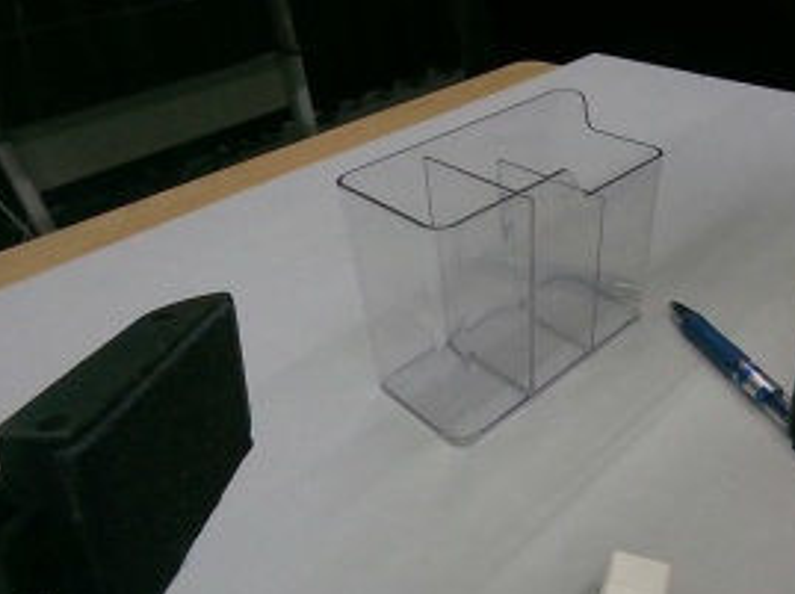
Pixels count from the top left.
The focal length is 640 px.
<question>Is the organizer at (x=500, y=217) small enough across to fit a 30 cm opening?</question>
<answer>yes</answer>
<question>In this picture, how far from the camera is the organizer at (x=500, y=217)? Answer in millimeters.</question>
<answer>216</answer>
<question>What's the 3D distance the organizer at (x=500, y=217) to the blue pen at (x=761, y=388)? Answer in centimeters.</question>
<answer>13.6</answer>
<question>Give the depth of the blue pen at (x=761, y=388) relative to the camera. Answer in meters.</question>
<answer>0.267</answer>
